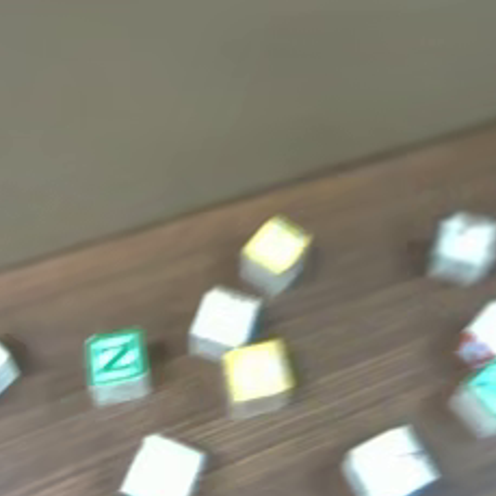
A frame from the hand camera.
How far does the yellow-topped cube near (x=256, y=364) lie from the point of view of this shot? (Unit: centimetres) 39.6 cm
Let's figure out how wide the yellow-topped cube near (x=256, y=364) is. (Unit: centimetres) 3.6 cm
